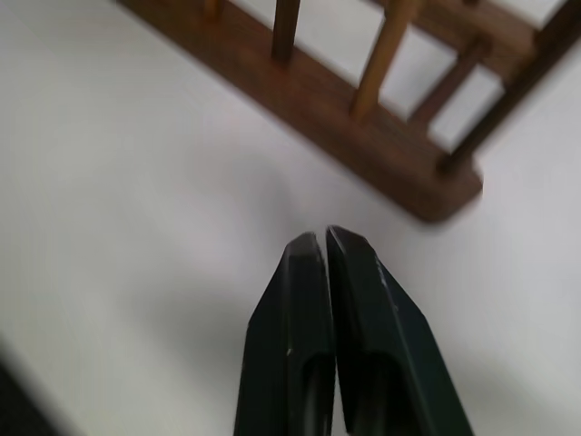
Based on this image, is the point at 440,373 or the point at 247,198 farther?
the point at 247,198

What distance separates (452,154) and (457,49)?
0.065 m

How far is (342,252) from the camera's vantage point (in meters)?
0.076

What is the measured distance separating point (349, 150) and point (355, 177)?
0.013 m

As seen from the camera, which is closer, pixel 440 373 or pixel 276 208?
pixel 440 373

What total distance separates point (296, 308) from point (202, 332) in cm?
5.3

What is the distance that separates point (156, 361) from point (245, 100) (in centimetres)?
10.7

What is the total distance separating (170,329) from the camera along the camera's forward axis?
0.347ft

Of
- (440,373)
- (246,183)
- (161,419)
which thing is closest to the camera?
(440,373)

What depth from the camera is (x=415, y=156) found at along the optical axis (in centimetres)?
13.0

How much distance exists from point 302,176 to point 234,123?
36 millimetres

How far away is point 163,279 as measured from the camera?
0.113m

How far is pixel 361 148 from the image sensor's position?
130mm

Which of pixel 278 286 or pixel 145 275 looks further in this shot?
pixel 145 275

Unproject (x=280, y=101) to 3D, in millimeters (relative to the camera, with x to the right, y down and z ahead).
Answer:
(-2, -45, 138)

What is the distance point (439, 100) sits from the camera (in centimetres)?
15.2

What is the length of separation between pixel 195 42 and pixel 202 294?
11.0 cm

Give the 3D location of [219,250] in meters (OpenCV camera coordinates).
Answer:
(-0.022, 0.011, 0.120)

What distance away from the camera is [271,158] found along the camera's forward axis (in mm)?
142

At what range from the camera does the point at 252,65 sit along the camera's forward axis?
0.141m

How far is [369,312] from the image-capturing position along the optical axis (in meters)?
0.062

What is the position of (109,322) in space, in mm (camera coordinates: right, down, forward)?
(-53, 31, 107)

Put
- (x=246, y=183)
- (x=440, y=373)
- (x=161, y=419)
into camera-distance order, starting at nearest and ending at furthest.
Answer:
(x=440, y=373), (x=161, y=419), (x=246, y=183)
